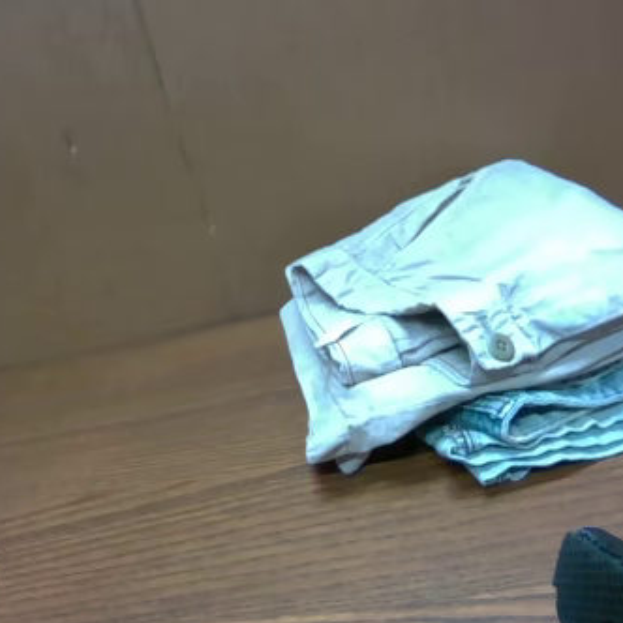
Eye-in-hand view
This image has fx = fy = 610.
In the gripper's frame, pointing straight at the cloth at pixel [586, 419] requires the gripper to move down.
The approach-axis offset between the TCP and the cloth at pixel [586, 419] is 22.6 cm.
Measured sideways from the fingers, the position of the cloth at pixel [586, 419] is 18.0 cm right.
